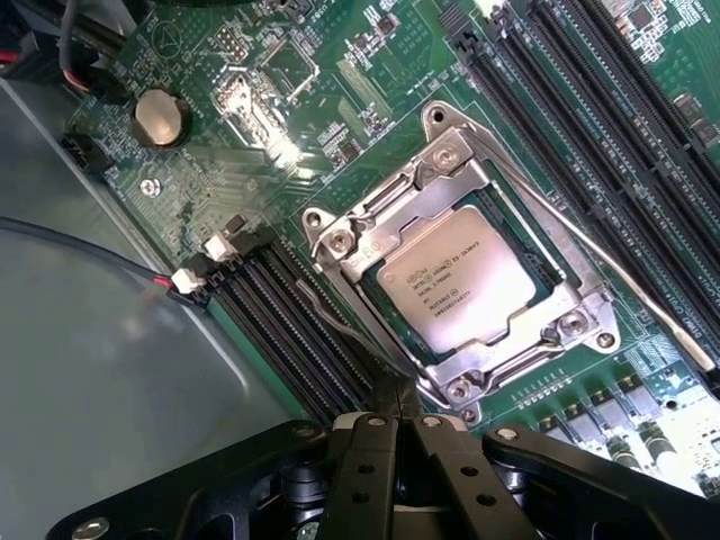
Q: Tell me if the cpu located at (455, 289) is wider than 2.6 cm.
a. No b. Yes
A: b
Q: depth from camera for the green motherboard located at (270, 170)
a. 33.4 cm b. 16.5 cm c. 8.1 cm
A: b
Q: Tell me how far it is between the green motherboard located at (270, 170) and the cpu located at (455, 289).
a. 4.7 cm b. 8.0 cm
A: b
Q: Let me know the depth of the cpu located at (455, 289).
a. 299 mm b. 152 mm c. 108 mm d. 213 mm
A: b
